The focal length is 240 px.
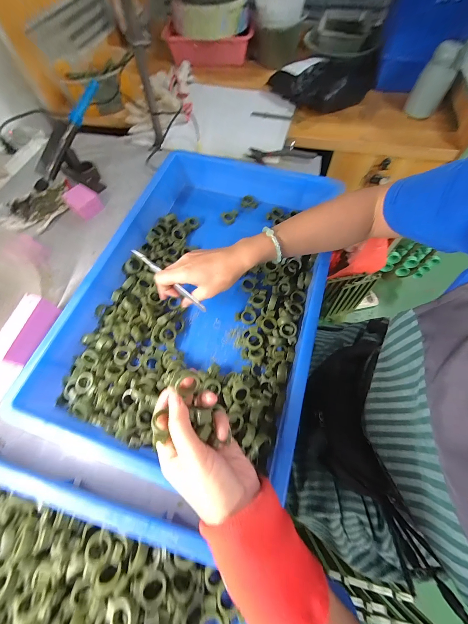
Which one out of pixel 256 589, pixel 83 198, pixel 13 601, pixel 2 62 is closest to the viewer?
pixel 256 589

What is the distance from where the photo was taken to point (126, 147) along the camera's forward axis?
2.257ft

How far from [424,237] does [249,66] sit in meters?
0.993

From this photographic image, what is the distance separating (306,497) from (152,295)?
0.447 metres

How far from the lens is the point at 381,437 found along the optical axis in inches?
12.98

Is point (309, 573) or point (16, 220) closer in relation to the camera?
point (309, 573)

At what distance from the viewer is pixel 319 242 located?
0.362 meters

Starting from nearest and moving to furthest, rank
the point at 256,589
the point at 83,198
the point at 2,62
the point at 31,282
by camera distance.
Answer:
the point at 256,589
the point at 31,282
the point at 83,198
the point at 2,62

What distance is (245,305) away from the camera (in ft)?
1.462

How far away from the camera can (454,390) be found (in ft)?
0.705

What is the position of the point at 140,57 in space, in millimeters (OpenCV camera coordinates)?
(-215, -585, 550)

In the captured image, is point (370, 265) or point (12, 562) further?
point (370, 265)

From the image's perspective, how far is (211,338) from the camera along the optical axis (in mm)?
424

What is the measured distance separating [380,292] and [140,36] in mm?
1417

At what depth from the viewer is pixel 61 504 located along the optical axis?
10.77 inches

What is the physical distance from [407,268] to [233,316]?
112.4cm

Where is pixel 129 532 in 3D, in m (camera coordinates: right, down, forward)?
(-0.109, 0.231, 0.264)

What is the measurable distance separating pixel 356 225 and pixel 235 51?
918 millimetres

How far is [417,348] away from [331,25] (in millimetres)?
1047

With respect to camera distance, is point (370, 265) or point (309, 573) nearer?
point (309, 573)

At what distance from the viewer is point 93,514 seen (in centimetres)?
27.0

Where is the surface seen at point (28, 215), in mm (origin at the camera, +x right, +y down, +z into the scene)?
(-487, -230, 583)

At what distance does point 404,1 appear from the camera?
0.588 meters
